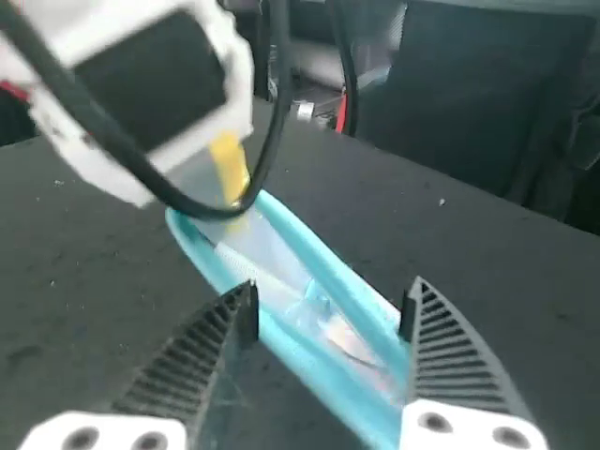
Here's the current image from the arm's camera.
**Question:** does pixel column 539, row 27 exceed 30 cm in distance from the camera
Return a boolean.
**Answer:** true

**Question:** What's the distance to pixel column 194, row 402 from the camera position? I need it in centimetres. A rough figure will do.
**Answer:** roughly 8 cm

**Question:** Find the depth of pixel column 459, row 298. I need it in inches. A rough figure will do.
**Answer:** roughly 13 in

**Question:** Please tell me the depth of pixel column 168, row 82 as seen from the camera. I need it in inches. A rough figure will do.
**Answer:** roughly 4 in

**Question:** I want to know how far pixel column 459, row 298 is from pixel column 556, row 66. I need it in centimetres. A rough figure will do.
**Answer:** roughly 36 cm

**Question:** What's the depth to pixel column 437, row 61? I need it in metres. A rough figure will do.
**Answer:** roughly 0.61 m

